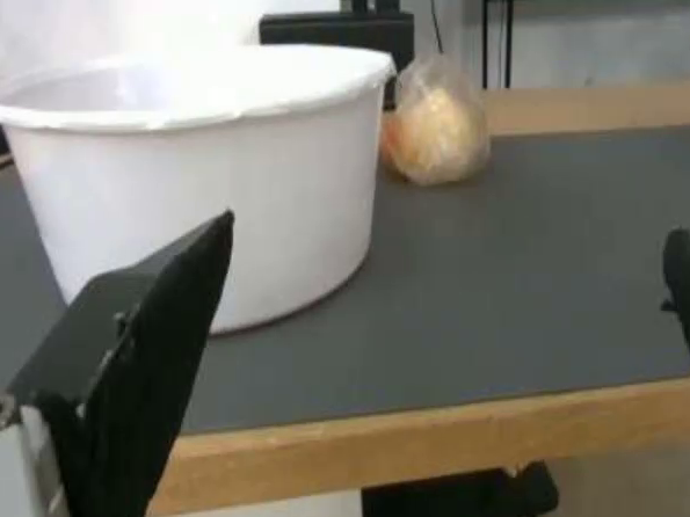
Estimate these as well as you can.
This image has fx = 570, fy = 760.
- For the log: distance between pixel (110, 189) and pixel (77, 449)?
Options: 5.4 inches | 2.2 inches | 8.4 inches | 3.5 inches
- 8.4 inches
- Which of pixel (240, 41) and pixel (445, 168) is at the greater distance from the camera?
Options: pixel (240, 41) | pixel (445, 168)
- pixel (240, 41)
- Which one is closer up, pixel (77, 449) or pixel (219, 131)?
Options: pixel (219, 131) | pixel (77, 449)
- pixel (77, 449)
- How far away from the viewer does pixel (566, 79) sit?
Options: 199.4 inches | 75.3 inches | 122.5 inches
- 122.5 inches
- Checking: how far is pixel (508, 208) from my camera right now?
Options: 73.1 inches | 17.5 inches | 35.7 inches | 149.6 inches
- 17.5 inches
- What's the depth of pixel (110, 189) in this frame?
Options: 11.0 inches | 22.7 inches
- 11.0 inches
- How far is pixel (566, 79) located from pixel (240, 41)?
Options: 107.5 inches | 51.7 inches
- 107.5 inches
